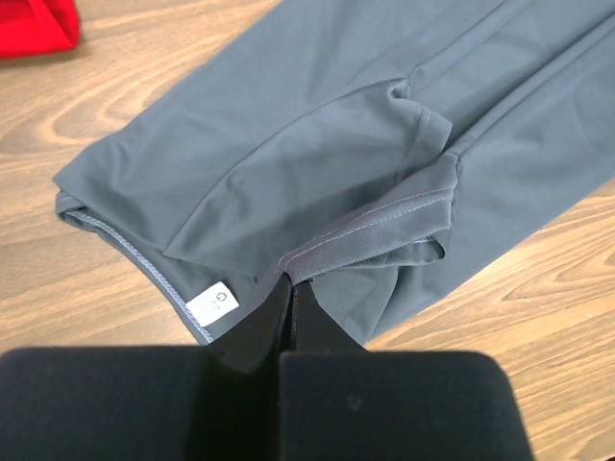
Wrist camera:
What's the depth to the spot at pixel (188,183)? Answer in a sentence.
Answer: The spot at pixel (188,183) appears at a camera distance of 23.8 cm.
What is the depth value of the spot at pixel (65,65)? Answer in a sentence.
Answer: Seen from the camera, the spot at pixel (65,65) lies at a depth of 22.4 cm.
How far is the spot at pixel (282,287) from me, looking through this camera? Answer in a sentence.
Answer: The estimated depth of the spot at pixel (282,287) from the camera is 12.7 cm.
